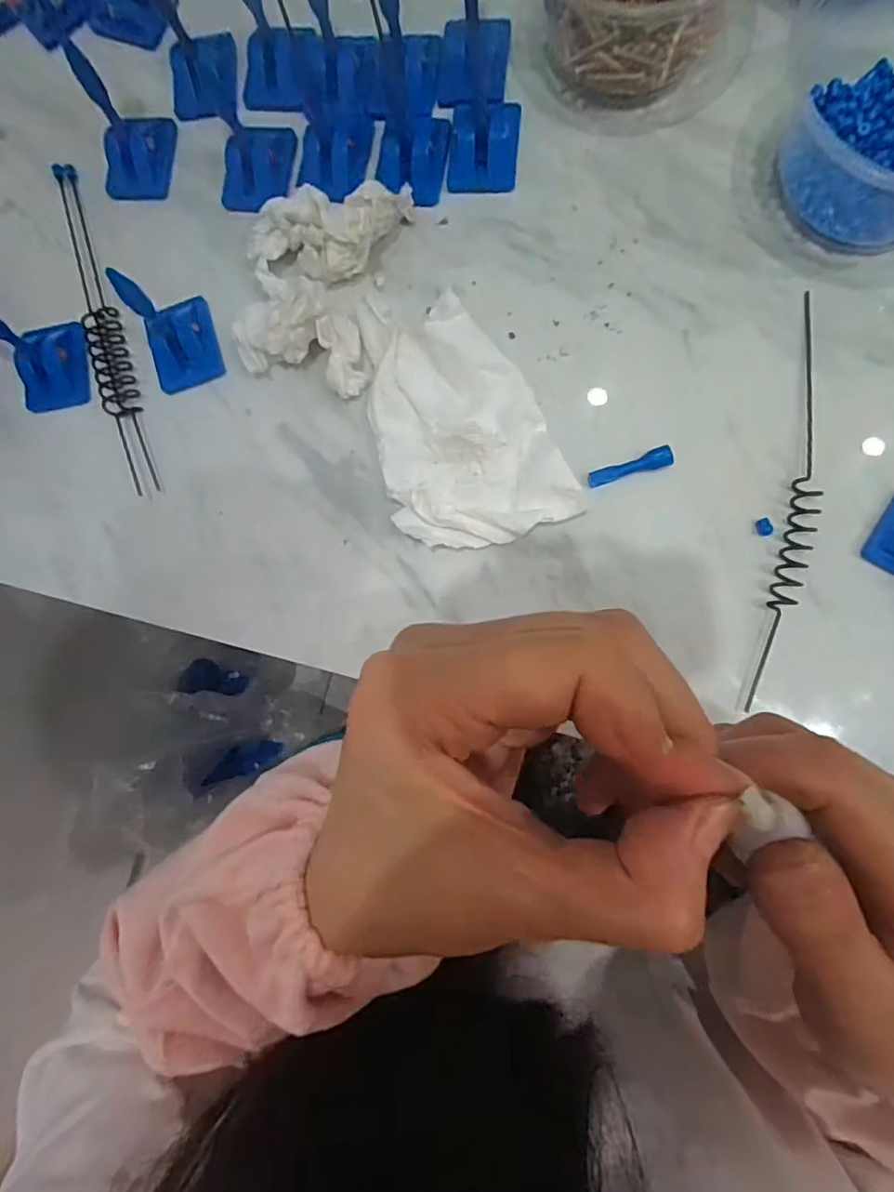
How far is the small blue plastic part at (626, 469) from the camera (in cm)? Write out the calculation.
Opposite edges: (587, 482), (673, 453)
Actual size ≈ 4.1 cm
Size in pixels = √((673 - 587)² + (482 - 453)²) = 91 px
Focal length ≈ 570 px
Distance from the camera = focal length · actual size / size in pixels = 570 · 4.1 / 91 = 25.7 cm
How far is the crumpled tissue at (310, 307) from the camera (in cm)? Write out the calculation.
Opposite edges: (403, 188), (347, 399)
Actual size ≈ 10.4 cm
Size in pixels = √((403 - 347)² + (399 - 188)²) = 218 px
Distance from the camera = focal length · actual size / size in pixels = 570 · 10.4 / 218 = 27.2 cm
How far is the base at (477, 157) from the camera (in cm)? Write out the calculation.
Opposite edges: (496, 104), (495, 193)
Actual size ≈ 4.4 cm
Size in pixels = √((496 - 495)² + (193 - 104)²) = 89 px
Distance from the camera = focal length · actual size / size in pixels = 570 · 4.4 / 89 = 28.2 cm
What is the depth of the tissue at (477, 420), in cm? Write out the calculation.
Opposite edges: (400, 331), (510, 542)
Actual size ≈ 11.1 cm
Size in pixels = √((510 - 400)² + (542 - 331)²) = 238 px
Distance from the camera = focal length · actual size / size in pixels = 570 · 11.1 / 238 = 26.6 cm
